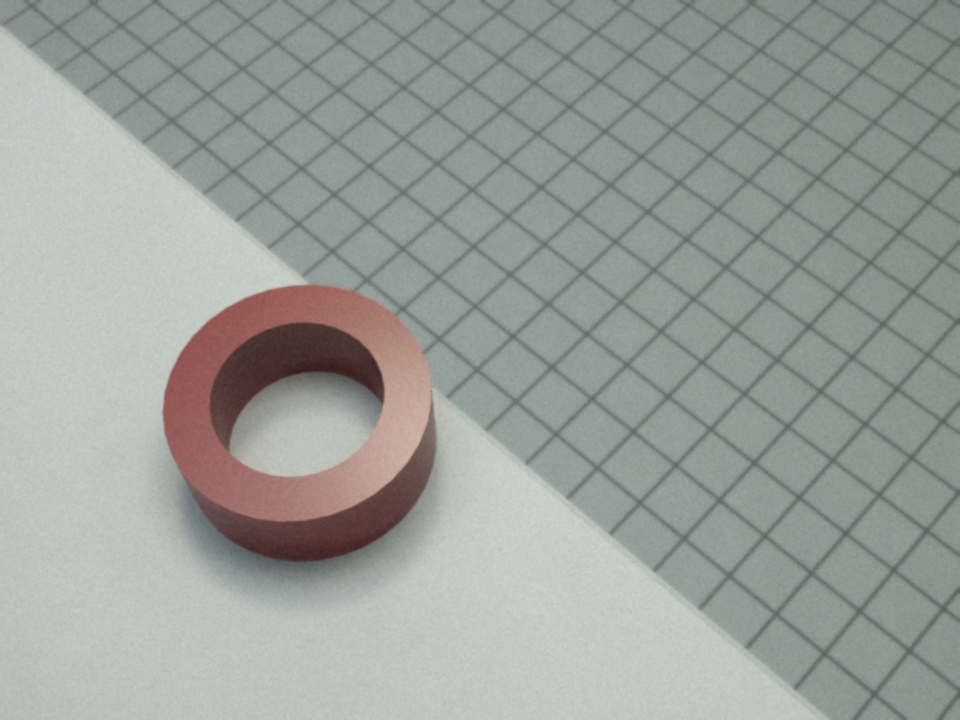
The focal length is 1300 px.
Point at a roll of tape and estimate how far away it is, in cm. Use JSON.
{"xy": [270, 355], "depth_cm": 25.3}
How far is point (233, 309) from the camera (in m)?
0.247
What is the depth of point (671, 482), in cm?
114.1
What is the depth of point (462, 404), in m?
1.185
